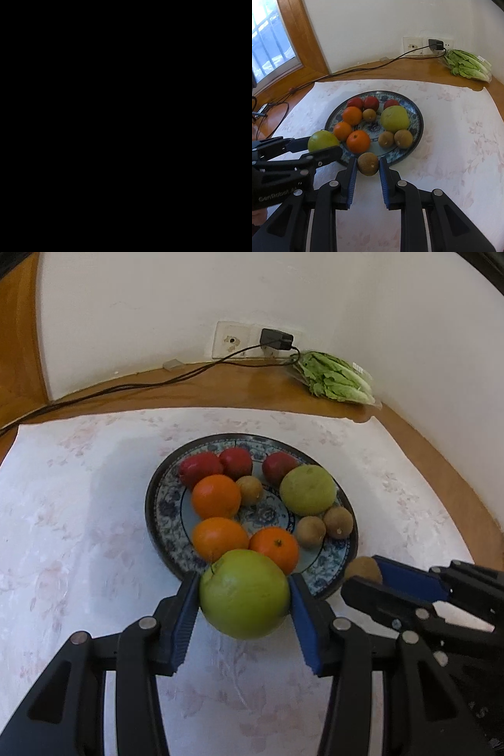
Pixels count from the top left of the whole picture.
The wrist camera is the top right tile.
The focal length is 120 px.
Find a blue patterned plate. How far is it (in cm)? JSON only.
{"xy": [416, 114], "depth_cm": 19.6}
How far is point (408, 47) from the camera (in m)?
0.394
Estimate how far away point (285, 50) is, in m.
0.496
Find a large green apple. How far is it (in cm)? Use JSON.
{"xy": [321, 140], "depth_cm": 14.1}
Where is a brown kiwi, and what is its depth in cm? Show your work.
Position in the image: (368, 164)
Edges: (368, 152), (368, 176)
Apparent size = 176 - 152 = 24 px
True size: about 2.4 cm
Distance from the camera = focal length * true size / apparent size = 120 * 2.4 / 24 = 12.0 cm
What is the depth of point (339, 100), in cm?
29.8
